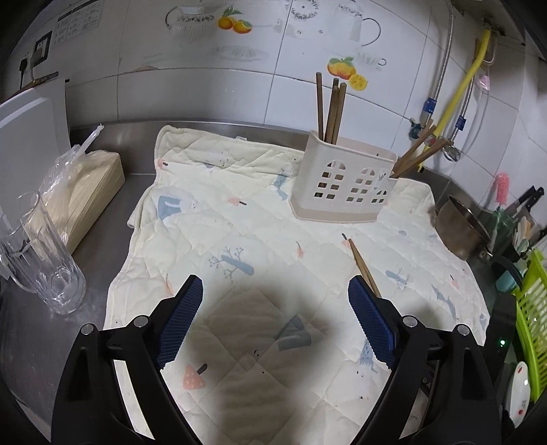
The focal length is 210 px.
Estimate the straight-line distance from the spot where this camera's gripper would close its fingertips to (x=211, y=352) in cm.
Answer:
12.2

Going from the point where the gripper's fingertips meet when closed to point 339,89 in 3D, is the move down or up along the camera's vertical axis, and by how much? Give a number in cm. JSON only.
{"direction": "up", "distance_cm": 18.7}

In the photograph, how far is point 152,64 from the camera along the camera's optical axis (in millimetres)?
271

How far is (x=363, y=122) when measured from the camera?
418mm

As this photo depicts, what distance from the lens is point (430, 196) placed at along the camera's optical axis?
0.54 metres

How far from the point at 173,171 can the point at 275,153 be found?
0.665 ft

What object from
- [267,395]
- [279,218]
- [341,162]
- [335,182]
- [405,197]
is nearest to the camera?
[267,395]

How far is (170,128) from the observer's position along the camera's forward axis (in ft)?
1.07

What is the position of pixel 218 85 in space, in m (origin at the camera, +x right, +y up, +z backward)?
(-0.110, 0.260, -0.334)

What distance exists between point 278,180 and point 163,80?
1.056 ft

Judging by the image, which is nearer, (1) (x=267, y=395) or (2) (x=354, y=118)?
(1) (x=267, y=395)

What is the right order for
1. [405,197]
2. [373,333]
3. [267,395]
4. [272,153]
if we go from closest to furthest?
[373,333], [267,395], [272,153], [405,197]

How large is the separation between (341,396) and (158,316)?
201mm

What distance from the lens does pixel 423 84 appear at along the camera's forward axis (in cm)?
34.6

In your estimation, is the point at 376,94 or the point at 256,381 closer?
the point at 256,381

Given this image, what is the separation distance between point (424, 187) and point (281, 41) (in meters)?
0.55

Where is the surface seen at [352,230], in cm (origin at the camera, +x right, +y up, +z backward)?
(14.2, -1.8, -37.2)

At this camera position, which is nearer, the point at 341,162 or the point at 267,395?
the point at 267,395

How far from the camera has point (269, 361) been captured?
7.02 inches

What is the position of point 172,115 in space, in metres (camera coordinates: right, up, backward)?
(-0.210, 0.215, -0.355)

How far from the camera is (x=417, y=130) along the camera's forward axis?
41.8 cm

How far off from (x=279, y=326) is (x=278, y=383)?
67 mm

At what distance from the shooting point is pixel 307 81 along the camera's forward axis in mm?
351

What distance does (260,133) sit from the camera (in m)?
0.39

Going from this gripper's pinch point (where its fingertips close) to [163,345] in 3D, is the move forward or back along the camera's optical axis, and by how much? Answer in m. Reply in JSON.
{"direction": "back", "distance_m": 0.069}

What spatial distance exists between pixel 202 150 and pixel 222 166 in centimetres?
5.2

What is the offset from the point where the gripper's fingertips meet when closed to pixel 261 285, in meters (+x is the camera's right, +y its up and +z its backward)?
(-0.017, -0.045, -0.119)
